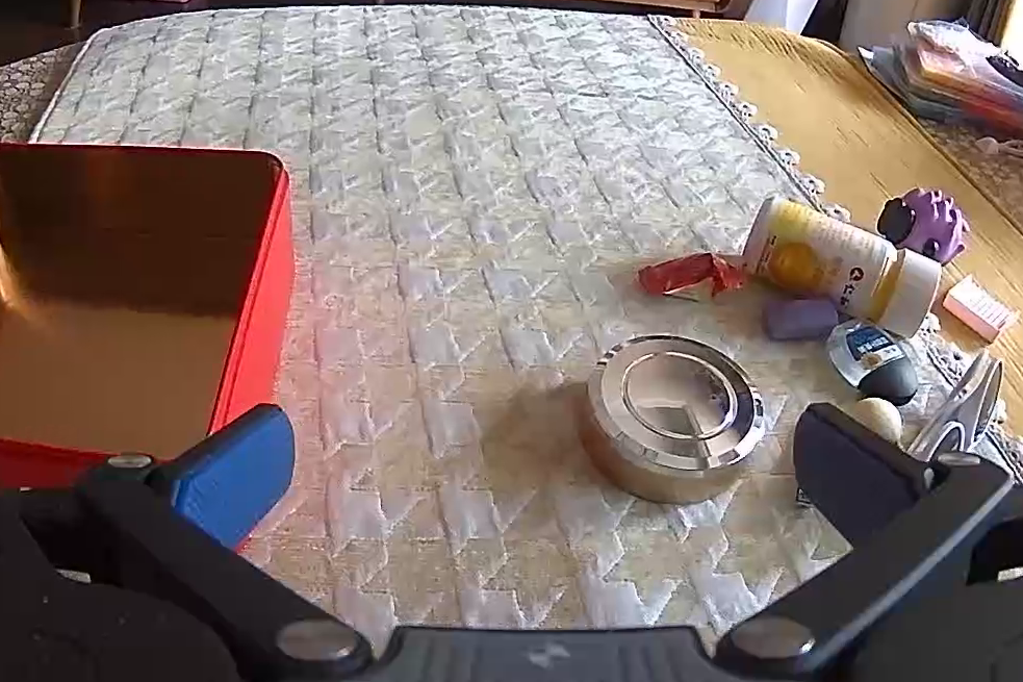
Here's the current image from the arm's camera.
Prompt: If you were aiming the camera, would you swing it left or right to put the yellow bottle near (x=839, y=258) dead centre?
Response: Right.

Prompt: Moving the yellow bottle near (x=839, y=258) which way, left or right, would make it less off-centre in the picture?
Response: Left.

